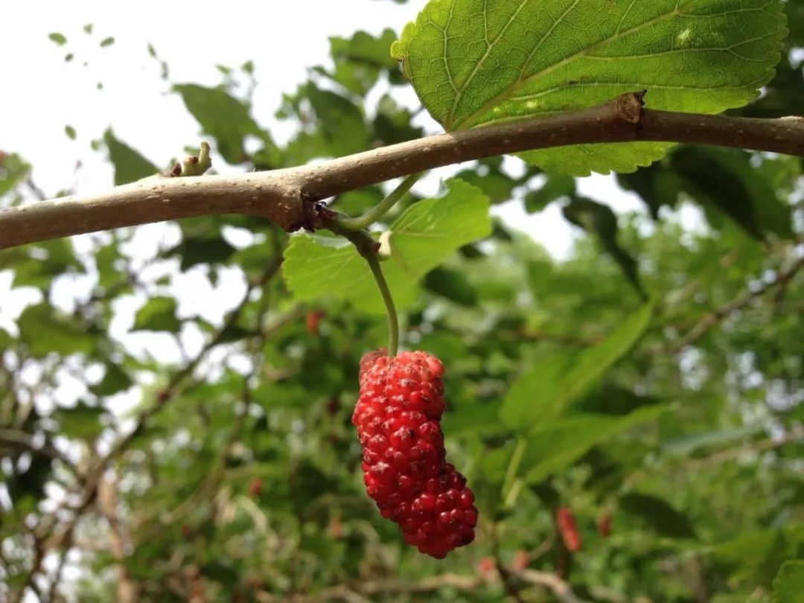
### What would the unripe mulberry located at x=412, y=451 measure tip to tip?
1: 0.015 m 2: 0.025 m
2: 0.025 m

### gripper aperture needed for the unripe mulberry located at x=412, y=451?
0.010 m

### Looking at this photo, is the fruit stem located at x=377, y=273 or the small leaf located at x=406, y=259 farther from where the picture was taken?
1: the fruit stem 2: the small leaf
2: the small leaf

### Please report the distance between the lens and the unripe mulberry located at x=412, y=451.
1: 0.083 m 2: 0.132 m 3: 0.210 m
2: 0.132 m

### Longest side of the fruit stem located at x=377, y=273 — how long?
0.018 m

